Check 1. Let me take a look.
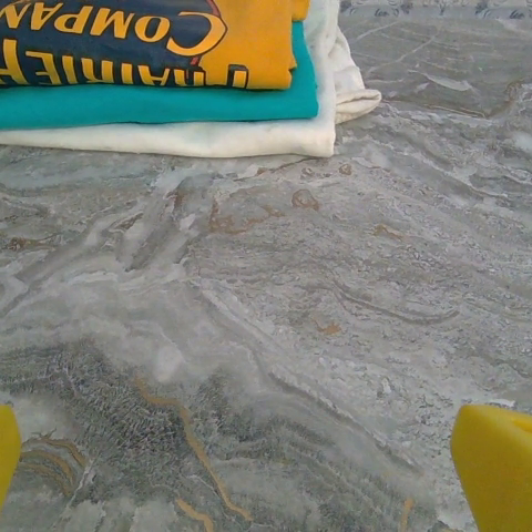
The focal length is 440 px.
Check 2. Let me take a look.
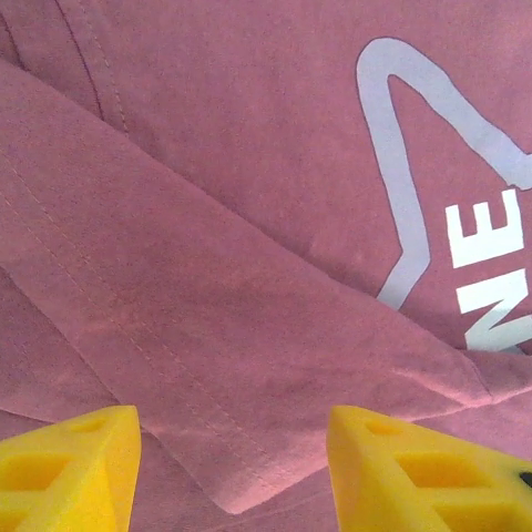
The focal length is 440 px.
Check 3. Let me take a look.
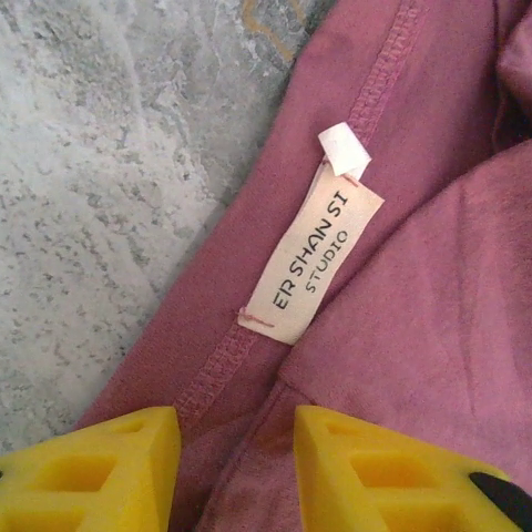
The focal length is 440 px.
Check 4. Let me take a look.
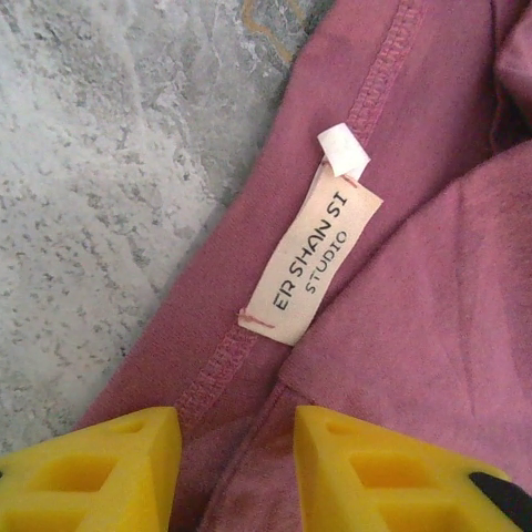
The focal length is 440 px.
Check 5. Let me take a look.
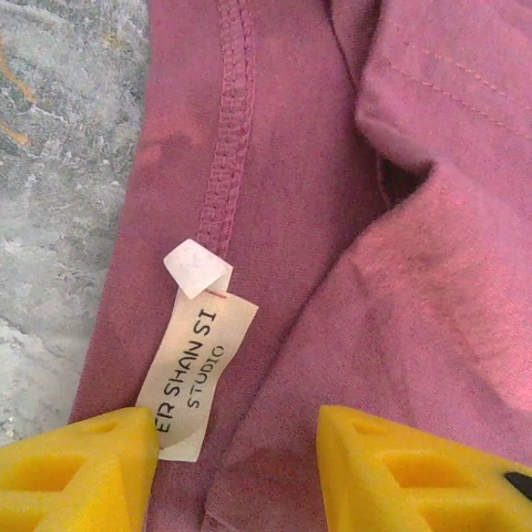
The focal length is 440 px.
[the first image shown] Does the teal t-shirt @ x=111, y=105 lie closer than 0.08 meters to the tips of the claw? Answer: no
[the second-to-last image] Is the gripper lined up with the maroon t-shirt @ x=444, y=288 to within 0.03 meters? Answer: no
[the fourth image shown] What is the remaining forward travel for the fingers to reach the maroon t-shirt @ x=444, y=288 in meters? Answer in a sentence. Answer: The along-axis distance from the fingertips to the maroon t-shirt @ x=444, y=288 works out to 0.028 meters.
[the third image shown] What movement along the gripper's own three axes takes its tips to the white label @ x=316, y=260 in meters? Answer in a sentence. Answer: For the jaws to reach the white label @ x=316, y=260, they need to travel 0.019 meters right, 0.030 meters up and 0.021 meters forward.
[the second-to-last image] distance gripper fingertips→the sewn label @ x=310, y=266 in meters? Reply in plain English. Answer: Straight-line range from the fingertips to the sewn label @ x=310, y=266: 0.040 meters.
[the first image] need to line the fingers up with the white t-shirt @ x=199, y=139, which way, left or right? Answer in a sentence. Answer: Aligning the TCP with the white t-shirt @ x=199, y=139 requires a shift to the left.
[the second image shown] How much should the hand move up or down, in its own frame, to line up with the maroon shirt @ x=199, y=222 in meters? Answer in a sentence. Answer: The gripper's vertical error to the maroon shirt @ x=199, y=222, expressed in its own frame, is 0.027 meters up.
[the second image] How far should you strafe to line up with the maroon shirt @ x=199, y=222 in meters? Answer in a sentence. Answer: The arm's lateral step to align the jaws with the maroon shirt @ x=199, y=222 is 0.010 meters left.
